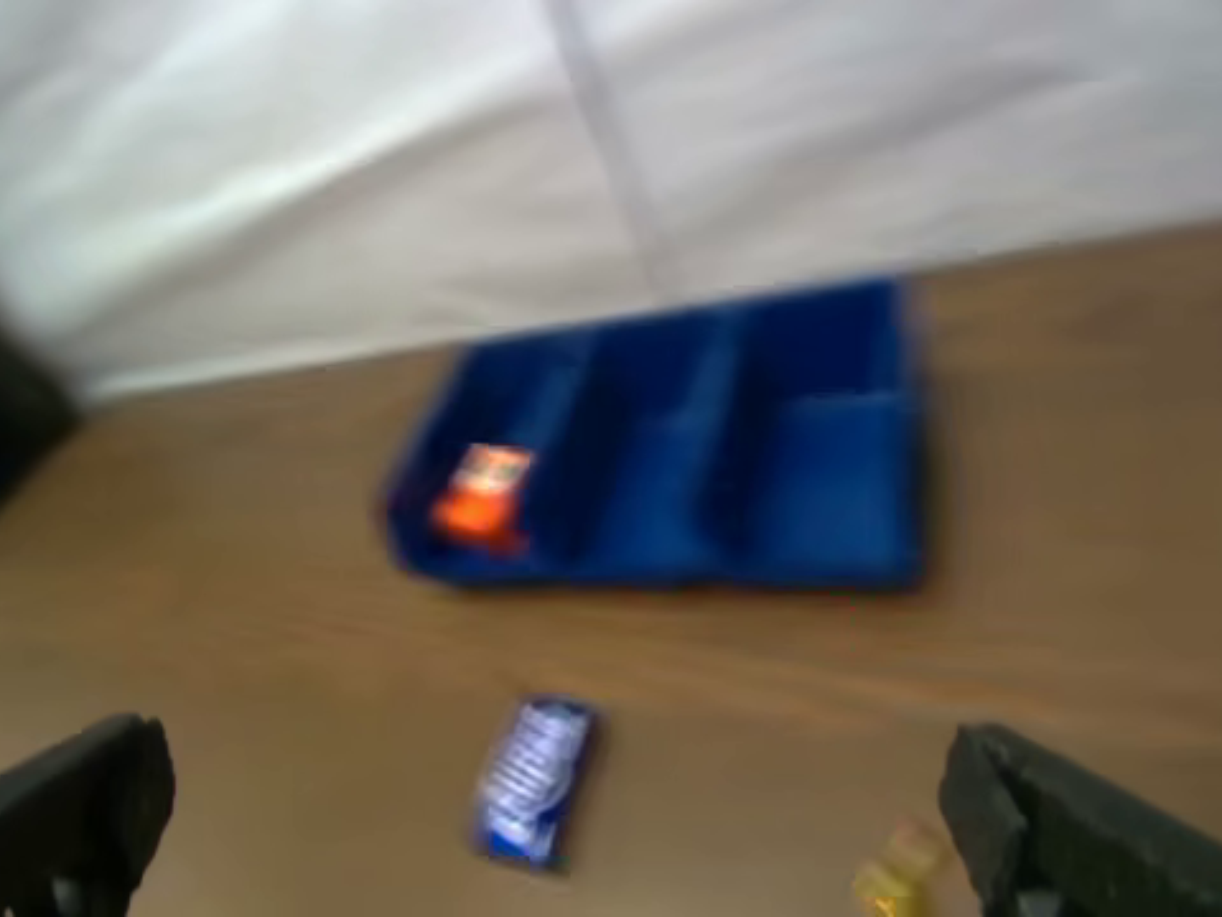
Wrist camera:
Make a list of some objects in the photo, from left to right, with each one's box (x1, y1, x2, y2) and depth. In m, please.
- blue divided tray: [387, 280, 922, 588], 0.506 m
- orange snack packet: [433, 443, 532, 555], 0.511 m
- blue snack packet: [479, 695, 596, 869], 0.386 m

